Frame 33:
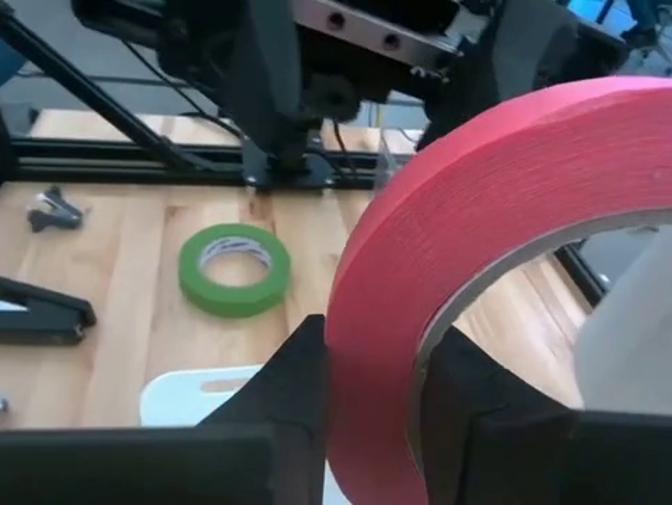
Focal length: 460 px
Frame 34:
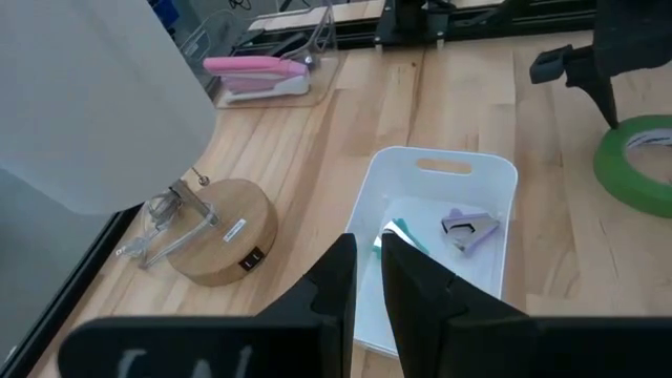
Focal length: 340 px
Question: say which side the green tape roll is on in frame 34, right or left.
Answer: right

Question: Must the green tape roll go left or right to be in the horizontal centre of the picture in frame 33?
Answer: right

